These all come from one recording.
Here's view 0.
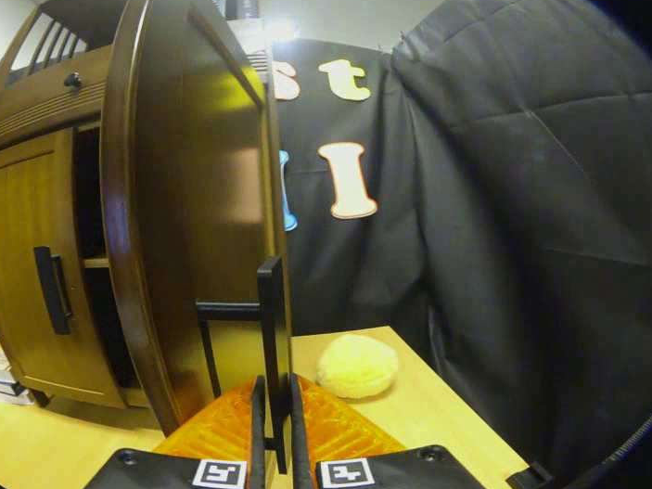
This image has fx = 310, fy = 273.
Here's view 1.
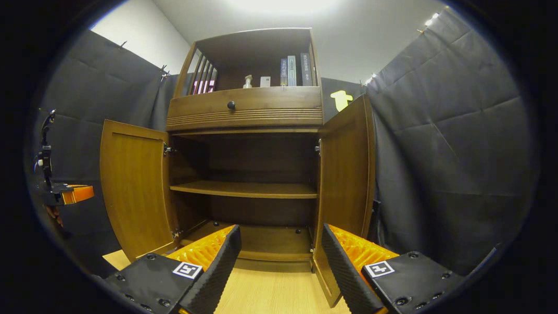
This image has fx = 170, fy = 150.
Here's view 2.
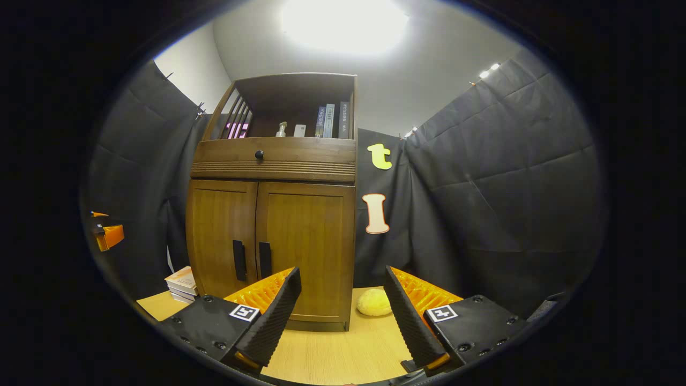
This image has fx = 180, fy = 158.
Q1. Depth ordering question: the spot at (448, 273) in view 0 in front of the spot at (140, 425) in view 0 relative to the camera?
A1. No.

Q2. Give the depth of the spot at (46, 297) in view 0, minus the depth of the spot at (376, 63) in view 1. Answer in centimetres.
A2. -97.0 centimeters.

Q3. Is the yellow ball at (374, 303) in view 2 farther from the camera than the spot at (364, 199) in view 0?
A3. No.

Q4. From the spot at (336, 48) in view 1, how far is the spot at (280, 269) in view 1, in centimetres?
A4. ~214.5 centimeters.

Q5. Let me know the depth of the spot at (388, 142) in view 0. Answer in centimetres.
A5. ~121.9 centimeters.

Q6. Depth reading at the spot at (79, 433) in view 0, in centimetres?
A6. ~32.1 centimeters.

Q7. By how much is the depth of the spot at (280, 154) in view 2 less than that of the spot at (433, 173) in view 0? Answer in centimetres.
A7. 55.9 centimeters.

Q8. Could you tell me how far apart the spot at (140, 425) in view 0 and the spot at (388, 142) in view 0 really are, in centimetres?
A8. ~138.5 centimeters.

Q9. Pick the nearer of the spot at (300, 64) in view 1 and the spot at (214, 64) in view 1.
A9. The spot at (300, 64) in view 1.

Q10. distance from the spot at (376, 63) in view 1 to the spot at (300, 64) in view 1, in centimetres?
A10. ~122.0 centimeters.

